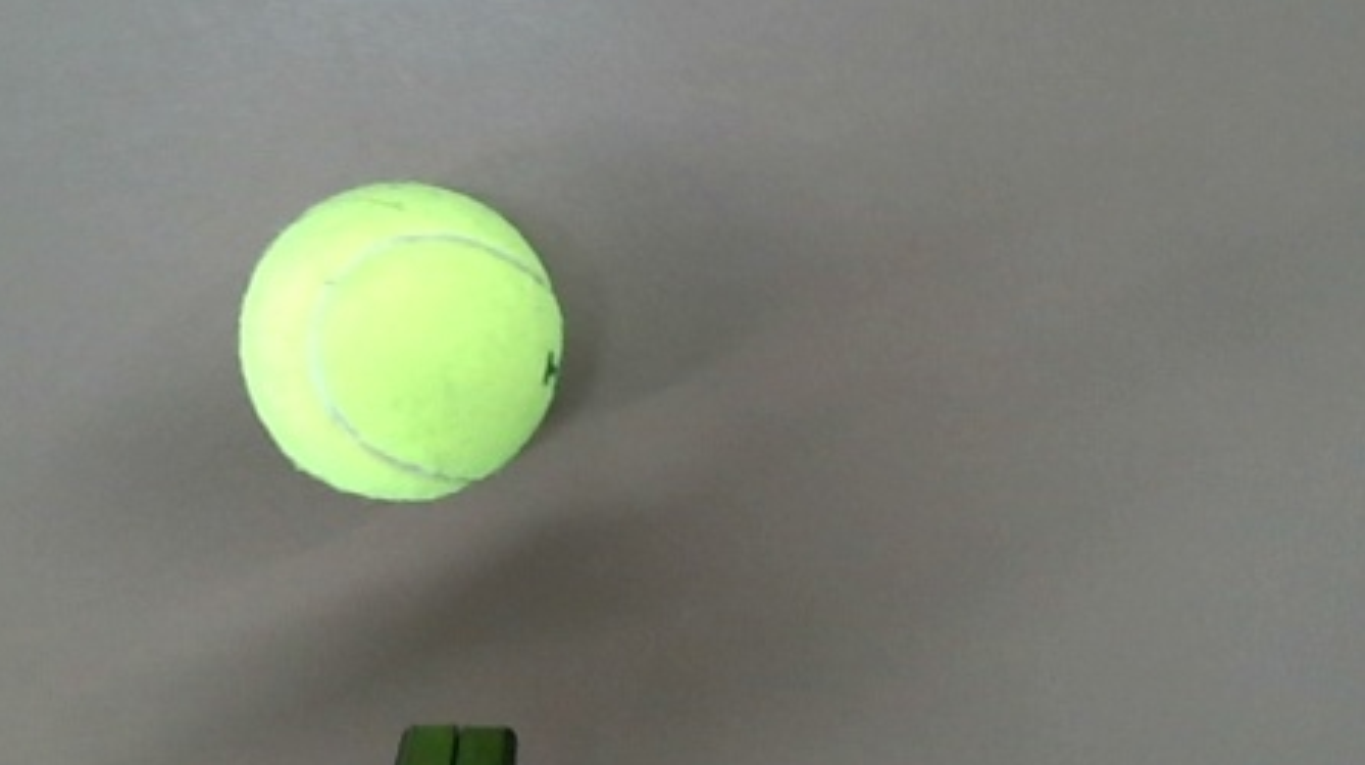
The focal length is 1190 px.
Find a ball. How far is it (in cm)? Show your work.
Position in the image: (402, 316)
Edge pixels: (240, 342), (561, 342)
Span in the image = 561 - 240 = 321 px
Real span ~ 6.4 cm
Distance from the camera = focal length * real span / span in the image = 1190 * 6.4 / 321 = 23.7 cm
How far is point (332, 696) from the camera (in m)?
0.290
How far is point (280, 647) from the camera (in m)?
0.288
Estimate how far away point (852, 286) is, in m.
0.277
